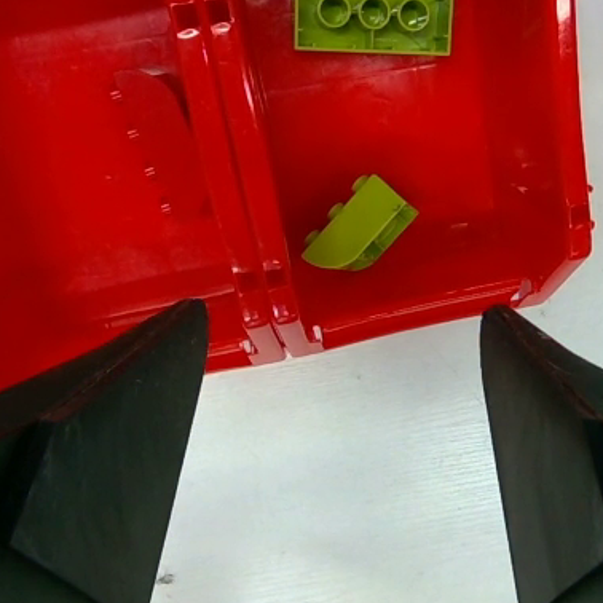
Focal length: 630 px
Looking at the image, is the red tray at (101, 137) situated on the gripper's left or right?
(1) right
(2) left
2
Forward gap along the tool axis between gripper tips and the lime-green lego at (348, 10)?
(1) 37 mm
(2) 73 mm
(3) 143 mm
3
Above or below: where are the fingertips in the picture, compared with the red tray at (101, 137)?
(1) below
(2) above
1
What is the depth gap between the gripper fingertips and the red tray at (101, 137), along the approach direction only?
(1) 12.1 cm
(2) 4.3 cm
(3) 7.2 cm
1
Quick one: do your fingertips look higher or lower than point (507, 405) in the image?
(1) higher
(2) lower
1
